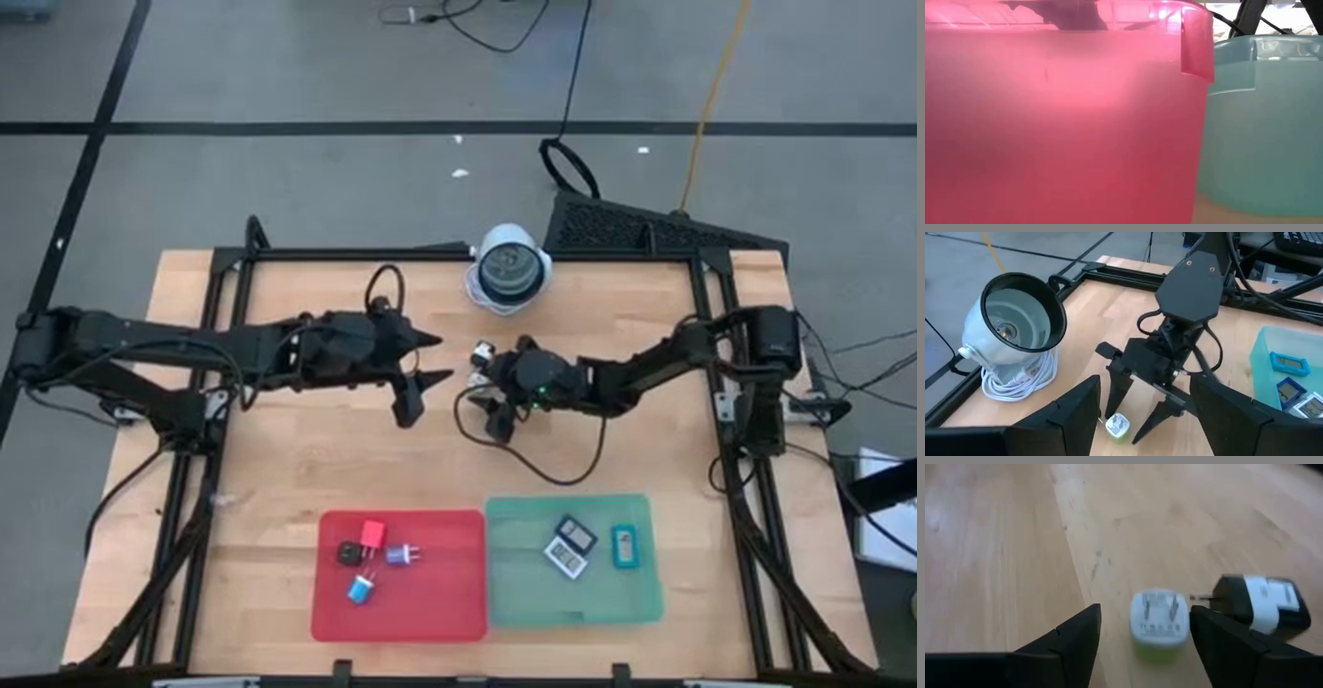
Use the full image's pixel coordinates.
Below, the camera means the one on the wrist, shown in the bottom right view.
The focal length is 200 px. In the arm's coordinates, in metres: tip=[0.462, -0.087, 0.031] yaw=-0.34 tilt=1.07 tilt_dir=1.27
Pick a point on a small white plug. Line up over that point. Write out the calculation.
Small white plug: pixel (1156, 624)
Spot straight below the gripper: (1144, 611)
Offset right in the image ≈ 0.005 m
Offset up in the image ≈ -0.013 m
Image right, in the arm's axes = (cos(yaw), sin(yaw)) = (cos(-0.34), sin(-0.34)) = (0.943, -0.333)
Image up, in the arm's axes = (-sin(yaw), cos(yaw)) = (0.333, 0.943)
Move = offset right * image right + offset up * image up = 0.005 * (0.943, -0.333) + (-0.013) * (0.333, 0.943) = (0.000, -0.014) m
Goal = tip + move = (0.462, -0.087) + (0.000, -0.014) = (0.462, -0.101) m
Distance to move = sqrt(0.000^2 + (-0.014)^2) = 0.014 m
Lined up already (within 0.02 m)? 0.014 < 0.02, so yes
